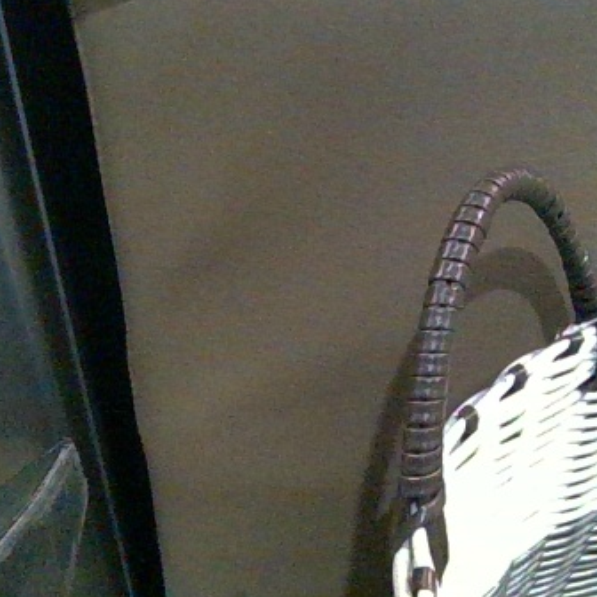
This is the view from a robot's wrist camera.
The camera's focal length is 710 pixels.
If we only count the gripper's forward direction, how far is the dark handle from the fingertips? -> approximately 14.3 cm
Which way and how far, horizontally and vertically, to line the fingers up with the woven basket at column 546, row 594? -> right by 11.8 cm; down by 24.6 cm
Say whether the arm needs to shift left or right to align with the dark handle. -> right
